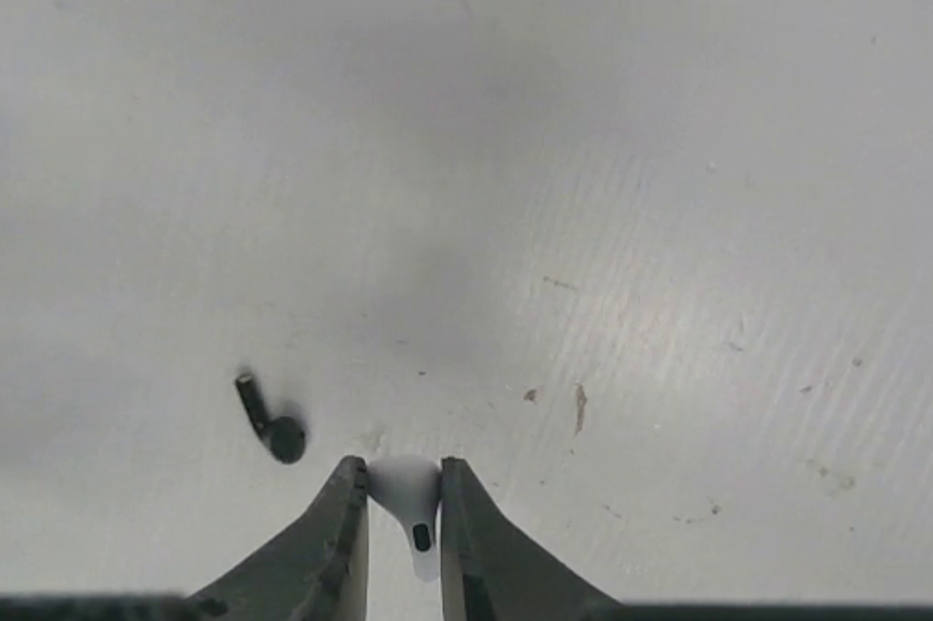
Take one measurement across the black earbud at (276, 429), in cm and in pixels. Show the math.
Real size: about 2.9 cm
Endpoints: (237, 390), (301, 454)
Size in pixels = sqrt((301 - 237)^2 + (454 - 390)^2) = 91 px
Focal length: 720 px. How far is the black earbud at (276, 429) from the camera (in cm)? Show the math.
Distance = focal length * real size / size in pixels = 720 * 2.9 / 91 = 22.9 cm
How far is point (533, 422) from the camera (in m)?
0.23
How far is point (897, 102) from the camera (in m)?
0.20
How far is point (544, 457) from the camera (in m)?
0.23
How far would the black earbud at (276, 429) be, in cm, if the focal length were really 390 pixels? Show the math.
Distance = focal length * real size / size in pixels = 390 * 2.9 / 91 = 12.4 cm
